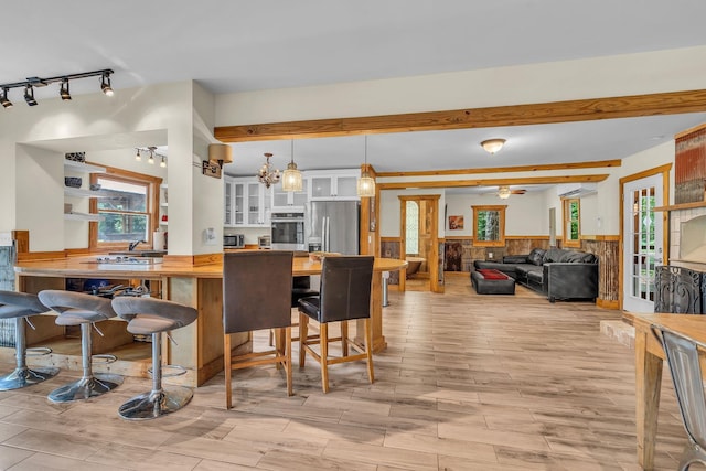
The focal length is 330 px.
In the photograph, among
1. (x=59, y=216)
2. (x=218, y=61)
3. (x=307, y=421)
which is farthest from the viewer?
(x=59, y=216)

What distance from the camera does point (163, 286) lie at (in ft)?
8.45

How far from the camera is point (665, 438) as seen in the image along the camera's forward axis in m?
1.93

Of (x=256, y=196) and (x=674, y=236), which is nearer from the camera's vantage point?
(x=674, y=236)

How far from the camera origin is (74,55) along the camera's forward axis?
2.50 metres

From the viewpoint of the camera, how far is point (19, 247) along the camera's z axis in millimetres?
3166

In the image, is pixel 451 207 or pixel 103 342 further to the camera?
pixel 451 207

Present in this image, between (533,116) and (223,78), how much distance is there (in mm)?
2588

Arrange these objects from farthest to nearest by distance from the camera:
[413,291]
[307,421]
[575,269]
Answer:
[413,291] > [575,269] > [307,421]

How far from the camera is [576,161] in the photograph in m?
5.40

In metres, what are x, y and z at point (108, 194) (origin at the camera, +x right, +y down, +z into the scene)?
(-3.22, -0.54, 4.42)

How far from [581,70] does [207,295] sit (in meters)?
3.39

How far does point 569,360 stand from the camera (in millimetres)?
3133

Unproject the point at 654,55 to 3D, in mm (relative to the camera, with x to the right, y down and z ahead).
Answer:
(2200, -1311, 2441)

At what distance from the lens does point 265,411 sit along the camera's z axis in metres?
2.21

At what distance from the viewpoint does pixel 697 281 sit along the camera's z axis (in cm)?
332

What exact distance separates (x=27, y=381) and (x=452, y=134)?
4.62m

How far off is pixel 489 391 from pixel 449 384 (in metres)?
0.29

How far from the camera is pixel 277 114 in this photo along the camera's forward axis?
312 centimetres

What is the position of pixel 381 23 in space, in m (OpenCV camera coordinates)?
(0.18, -1.34, 2.12)

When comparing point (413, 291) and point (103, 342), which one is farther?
point (413, 291)

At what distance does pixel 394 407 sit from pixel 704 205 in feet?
12.3

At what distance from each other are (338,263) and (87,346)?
6.36 feet
